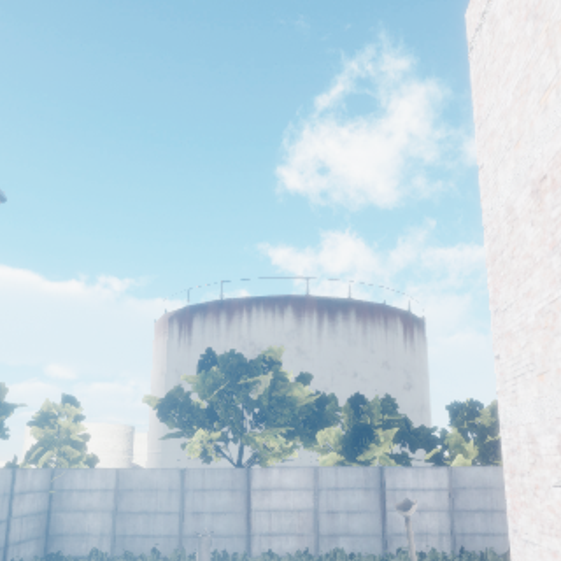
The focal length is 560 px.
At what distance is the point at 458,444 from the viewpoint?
28.3 meters

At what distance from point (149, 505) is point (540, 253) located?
2119 centimetres

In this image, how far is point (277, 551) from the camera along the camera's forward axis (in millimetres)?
22878

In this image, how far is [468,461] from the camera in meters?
27.6

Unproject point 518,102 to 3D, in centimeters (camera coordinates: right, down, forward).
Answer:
(357, -260, 852)

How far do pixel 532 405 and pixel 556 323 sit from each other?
1.40 meters

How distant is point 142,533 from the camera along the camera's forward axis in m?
23.4

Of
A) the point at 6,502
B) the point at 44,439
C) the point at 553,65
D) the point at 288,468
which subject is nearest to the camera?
the point at 553,65

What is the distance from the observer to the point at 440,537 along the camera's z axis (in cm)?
2264

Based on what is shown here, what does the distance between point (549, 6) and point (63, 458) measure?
84.6ft

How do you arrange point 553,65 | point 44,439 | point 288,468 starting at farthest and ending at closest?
point 44,439 > point 288,468 > point 553,65

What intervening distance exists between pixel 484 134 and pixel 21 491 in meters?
21.1

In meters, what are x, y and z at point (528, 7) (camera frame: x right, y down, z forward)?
(3.54, -3.80, 8.22)

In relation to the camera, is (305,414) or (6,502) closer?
(6,502)

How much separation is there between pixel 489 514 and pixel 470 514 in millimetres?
830

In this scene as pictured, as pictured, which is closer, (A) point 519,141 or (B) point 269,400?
(A) point 519,141

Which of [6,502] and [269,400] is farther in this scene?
[269,400]

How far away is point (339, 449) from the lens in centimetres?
3107

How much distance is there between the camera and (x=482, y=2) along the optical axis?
1038cm

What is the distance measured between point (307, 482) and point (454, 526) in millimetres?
6560

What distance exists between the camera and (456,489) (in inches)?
916

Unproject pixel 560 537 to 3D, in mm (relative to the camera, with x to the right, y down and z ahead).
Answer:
(3530, 3251, 6627)

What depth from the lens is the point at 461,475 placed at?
76.9 feet
